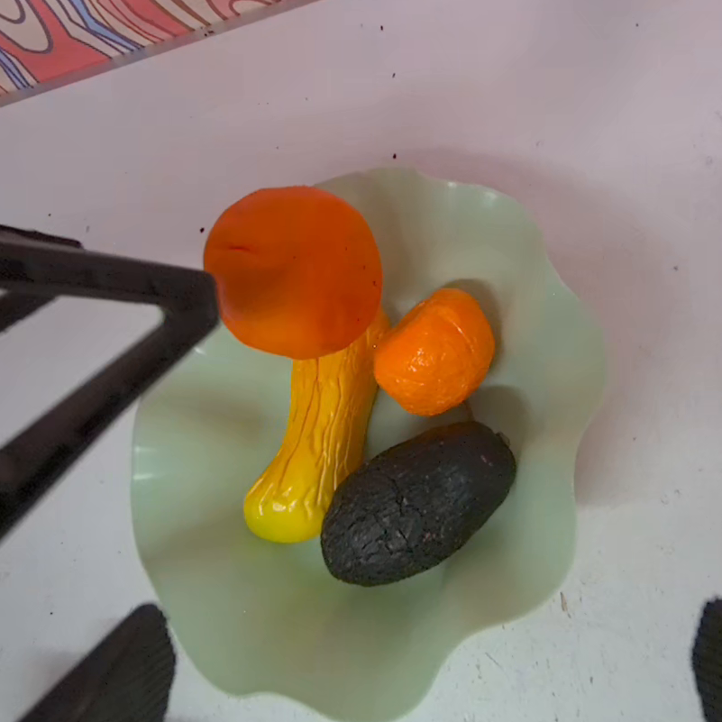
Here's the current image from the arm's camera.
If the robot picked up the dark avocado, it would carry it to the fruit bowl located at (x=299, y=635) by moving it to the left in the frame.
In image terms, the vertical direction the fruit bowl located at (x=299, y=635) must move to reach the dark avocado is up.
